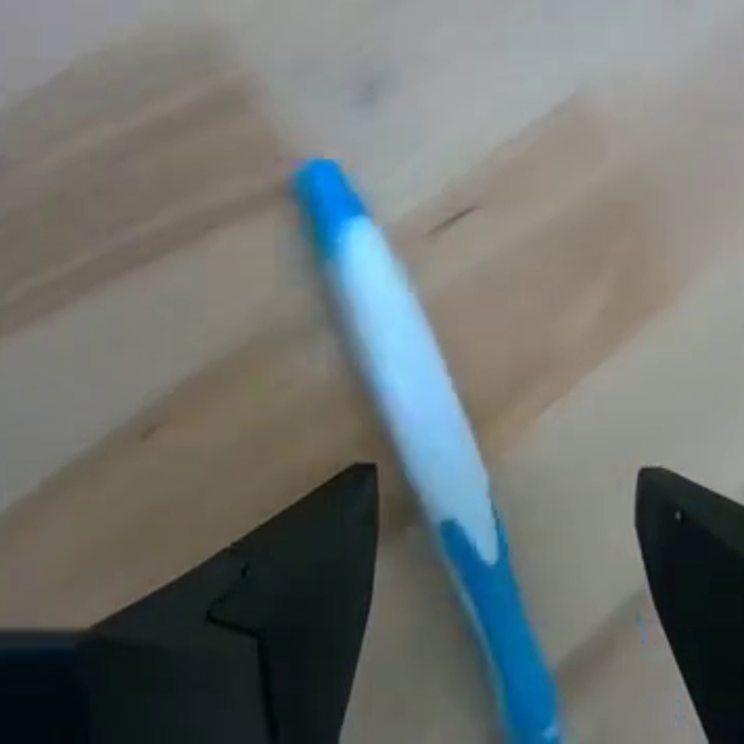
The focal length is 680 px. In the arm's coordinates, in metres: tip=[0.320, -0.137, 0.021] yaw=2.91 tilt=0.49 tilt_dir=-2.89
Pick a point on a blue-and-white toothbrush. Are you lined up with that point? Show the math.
Blue-and-white toothbrush: pixel (408, 419)
Spot straight below the gripper: (484, 478)
Offset right in the image ≈ -0.013 m
Offset up in the image ≈ 0.011 m
Image right, in the arm's axes = (cos(yaw), sin(yaw)) = (cos(2.91), sin(2.91)) = (-0.973, 0.230)
Image up, in the arm's axes = (-sin(yaw), cos(yaw)) = (-0.230, -0.973)
Move = offset right · image right + offset up · image up = -0.013 · (-0.973, 0.230) + 0.011 · (-0.230, -0.973) = (0.010, -0.014) m
Target = tip + move = (0.320, -0.137) + (0.010, -0.014) = (0.330, -0.151) m
Length of the move = √(0.010² + (-0.014)²) = 0.017 m
Lined up (within 0.02 m)? 0.017 < 0.02, so yes
